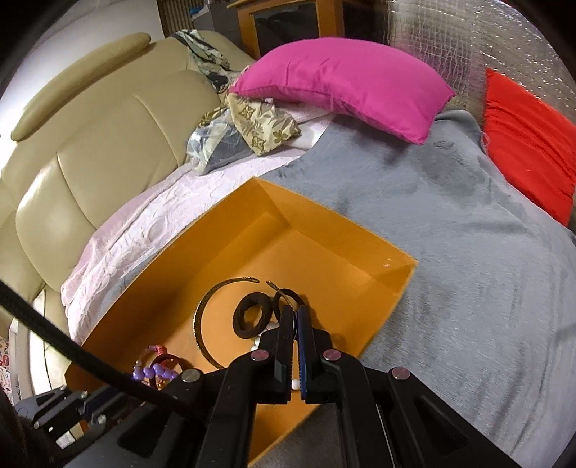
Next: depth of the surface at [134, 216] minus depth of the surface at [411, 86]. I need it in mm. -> 140
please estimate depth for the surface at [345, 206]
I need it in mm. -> 285
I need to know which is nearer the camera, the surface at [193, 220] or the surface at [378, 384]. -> surface at [378, 384]
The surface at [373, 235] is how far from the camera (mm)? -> 176
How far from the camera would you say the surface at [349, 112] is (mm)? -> 275
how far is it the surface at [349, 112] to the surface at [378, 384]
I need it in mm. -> 337
